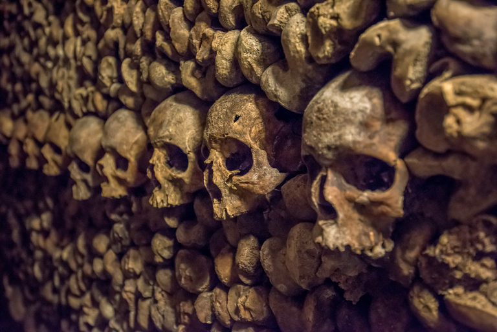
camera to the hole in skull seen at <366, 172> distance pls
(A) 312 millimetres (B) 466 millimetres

(B) 466 millimetres

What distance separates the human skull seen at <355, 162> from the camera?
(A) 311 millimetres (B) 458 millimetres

(B) 458 millimetres

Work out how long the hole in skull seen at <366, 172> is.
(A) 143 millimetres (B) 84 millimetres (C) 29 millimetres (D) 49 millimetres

(D) 49 millimetres

